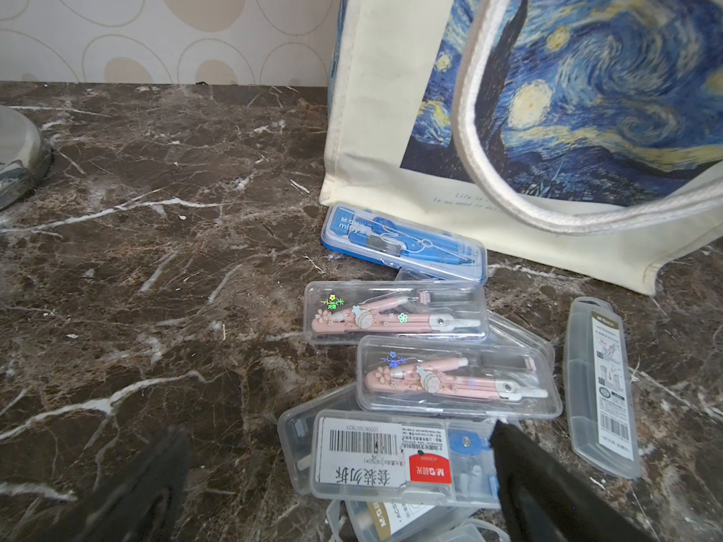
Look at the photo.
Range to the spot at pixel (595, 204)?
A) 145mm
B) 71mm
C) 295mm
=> C
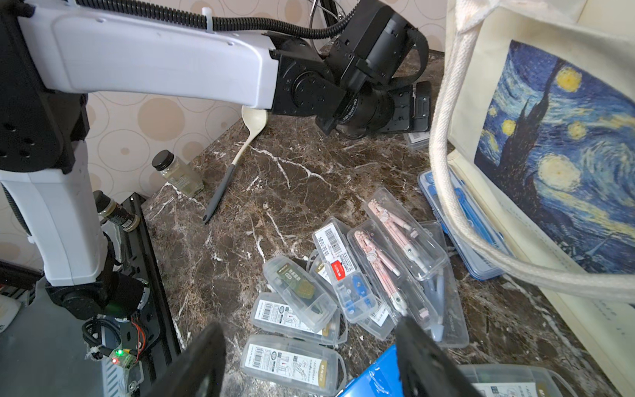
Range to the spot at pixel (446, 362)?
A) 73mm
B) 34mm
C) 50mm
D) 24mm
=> A
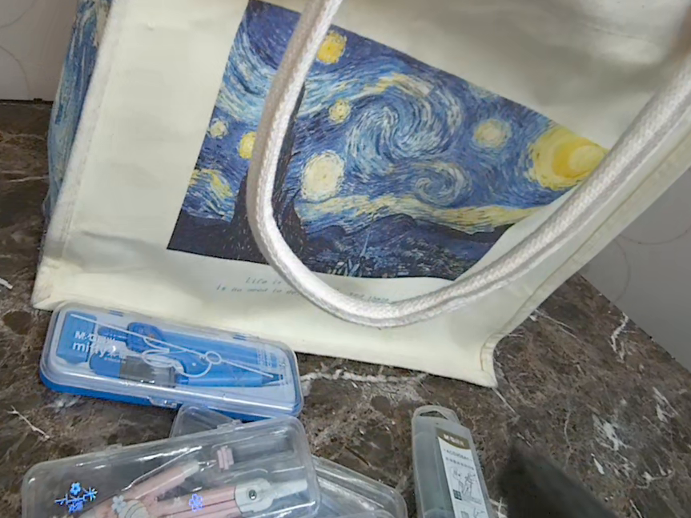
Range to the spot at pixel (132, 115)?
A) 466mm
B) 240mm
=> B
